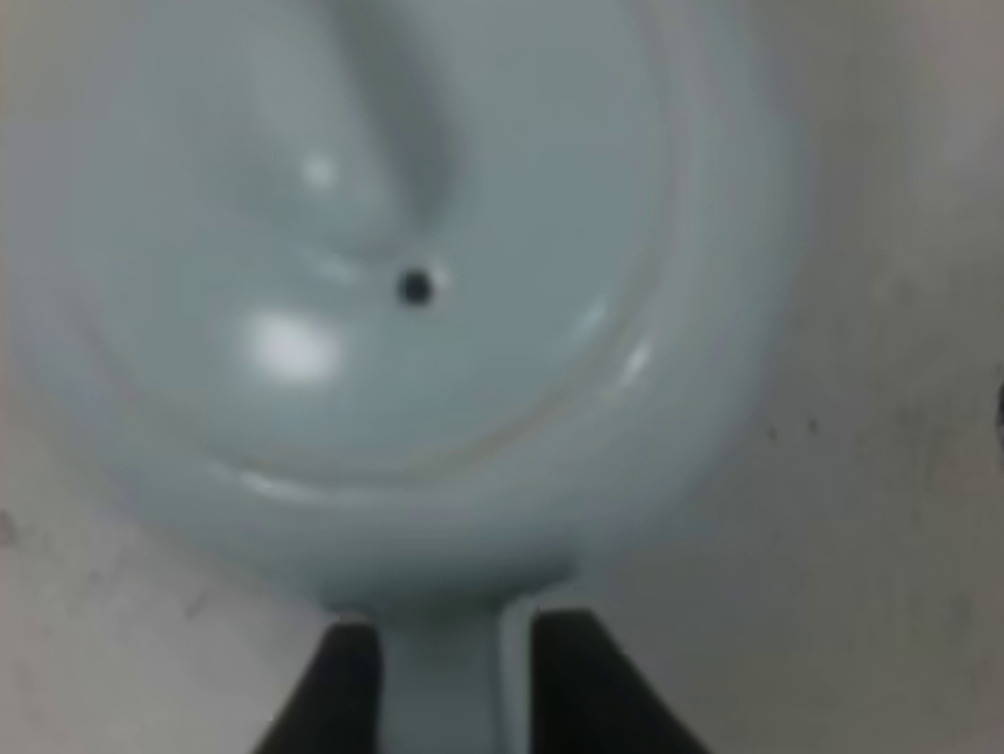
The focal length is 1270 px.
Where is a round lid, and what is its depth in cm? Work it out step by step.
Pixel: (338, 290)
Edge pixels: (5, 196), (784, 196)
Size in the image = 784 - 5 = 779 px
Actual size: about 10.3 cm
Depth = focal length * actual size / size in the image = 1270 * 10.3 / 779 = 16.8 cm
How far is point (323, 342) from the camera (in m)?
0.153
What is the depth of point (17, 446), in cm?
17.5
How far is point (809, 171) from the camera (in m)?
0.163
